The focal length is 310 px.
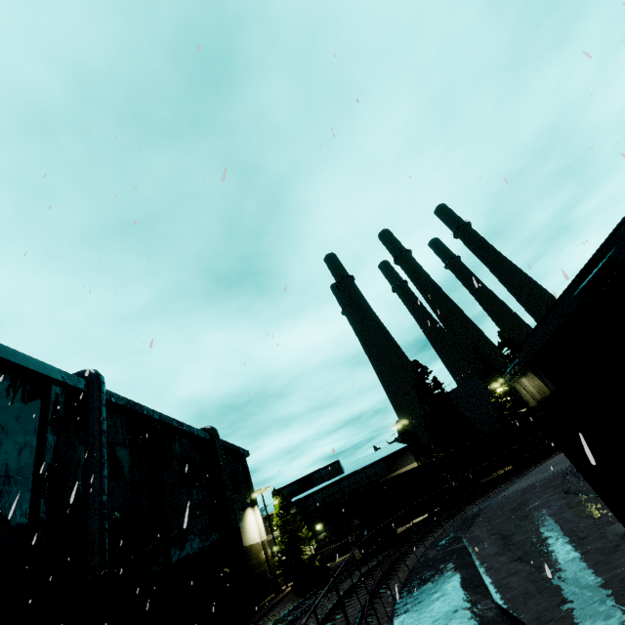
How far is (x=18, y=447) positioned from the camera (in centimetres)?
1499

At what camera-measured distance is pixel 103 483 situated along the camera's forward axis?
16.3m

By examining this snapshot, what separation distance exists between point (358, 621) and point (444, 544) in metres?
9.64

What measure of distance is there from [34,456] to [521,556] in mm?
20994

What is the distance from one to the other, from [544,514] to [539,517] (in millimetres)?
256

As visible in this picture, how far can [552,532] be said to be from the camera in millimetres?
9828

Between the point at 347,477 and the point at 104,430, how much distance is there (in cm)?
3326

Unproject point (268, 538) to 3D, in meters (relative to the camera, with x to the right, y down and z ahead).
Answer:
(-5.73, 29.16, 40.31)

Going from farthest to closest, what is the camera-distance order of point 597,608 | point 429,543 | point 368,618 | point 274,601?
point 274,601 → point 429,543 → point 368,618 → point 597,608

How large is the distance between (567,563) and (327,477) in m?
42.5

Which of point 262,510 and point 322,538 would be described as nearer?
point 322,538

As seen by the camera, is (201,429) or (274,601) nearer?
(274,601)

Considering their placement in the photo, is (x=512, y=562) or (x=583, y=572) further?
(x=512, y=562)

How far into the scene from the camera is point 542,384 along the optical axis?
4.80 meters

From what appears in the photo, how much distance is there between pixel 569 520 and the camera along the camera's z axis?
1017 centimetres

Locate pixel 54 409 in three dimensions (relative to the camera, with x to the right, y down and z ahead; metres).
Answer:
(-14.18, 5.33, 17.16)

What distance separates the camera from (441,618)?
820 cm

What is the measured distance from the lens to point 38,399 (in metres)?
17.2

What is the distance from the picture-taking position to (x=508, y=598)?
7.10 m

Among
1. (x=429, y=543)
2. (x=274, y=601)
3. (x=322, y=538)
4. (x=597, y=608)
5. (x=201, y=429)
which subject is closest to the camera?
(x=597, y=608)

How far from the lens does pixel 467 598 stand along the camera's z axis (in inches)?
358

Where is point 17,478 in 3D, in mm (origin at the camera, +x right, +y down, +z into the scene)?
(-13574, 7606, 14359)

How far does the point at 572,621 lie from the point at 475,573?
6601 mm
